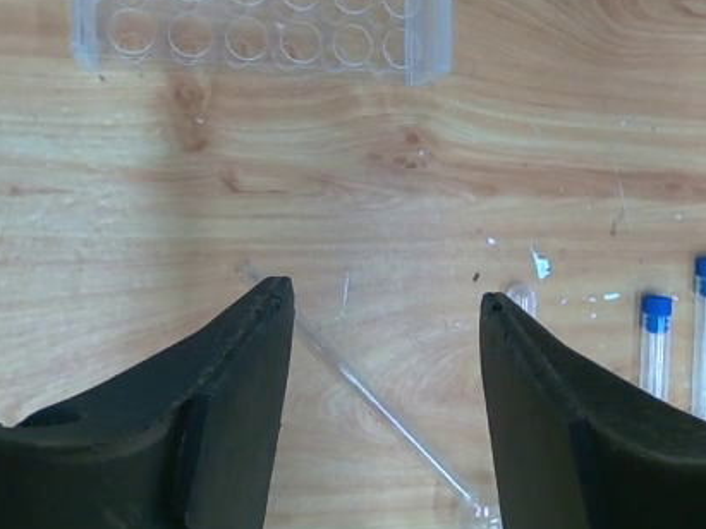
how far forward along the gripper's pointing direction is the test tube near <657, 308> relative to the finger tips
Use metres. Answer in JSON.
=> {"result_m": 0.093}
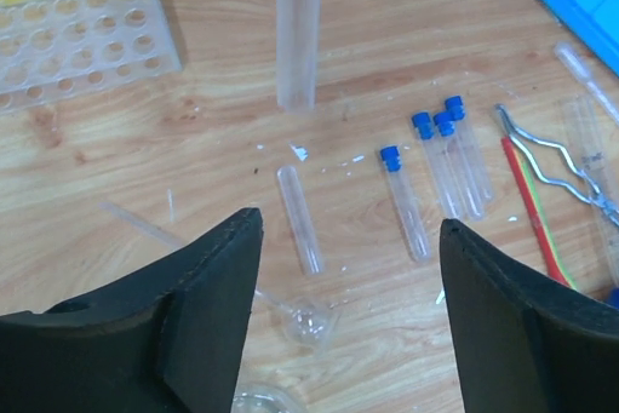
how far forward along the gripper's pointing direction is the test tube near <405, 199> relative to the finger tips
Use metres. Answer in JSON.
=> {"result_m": 0.121}
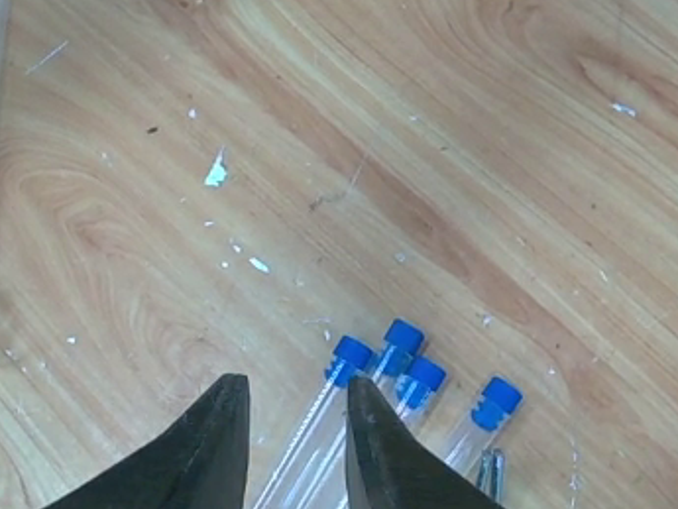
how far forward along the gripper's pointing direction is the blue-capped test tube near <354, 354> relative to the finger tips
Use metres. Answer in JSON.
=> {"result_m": 0.079}
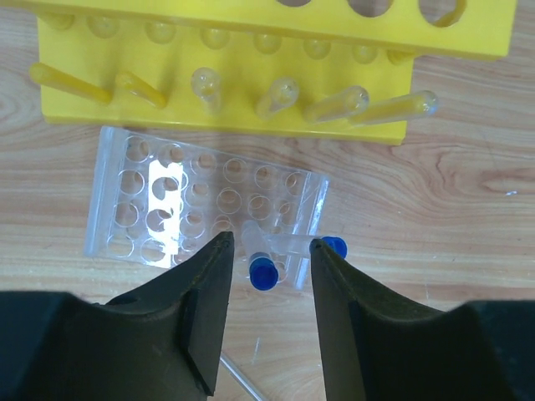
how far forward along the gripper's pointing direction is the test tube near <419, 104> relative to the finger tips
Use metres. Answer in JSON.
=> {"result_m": 0.049}
